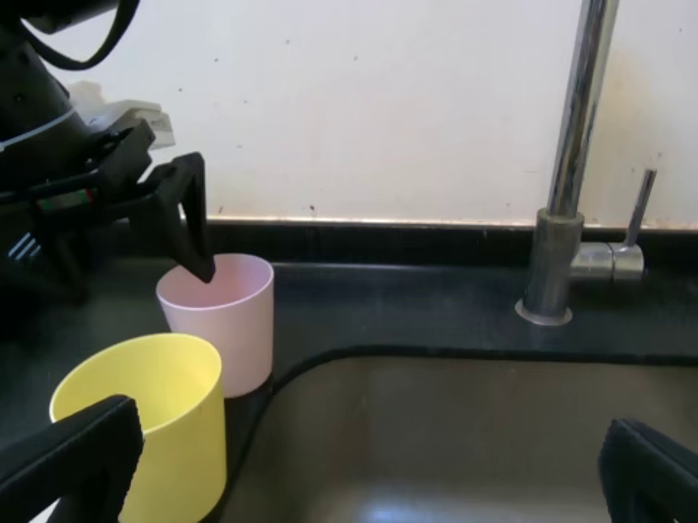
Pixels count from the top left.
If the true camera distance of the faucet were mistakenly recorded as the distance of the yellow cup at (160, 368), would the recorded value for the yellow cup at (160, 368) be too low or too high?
too high
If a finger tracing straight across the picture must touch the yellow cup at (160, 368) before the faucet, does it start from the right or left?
left
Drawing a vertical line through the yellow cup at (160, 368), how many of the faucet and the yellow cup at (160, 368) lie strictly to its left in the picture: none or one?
none
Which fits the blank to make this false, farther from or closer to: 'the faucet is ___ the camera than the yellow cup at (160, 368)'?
closer to
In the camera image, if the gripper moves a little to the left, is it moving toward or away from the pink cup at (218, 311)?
toward
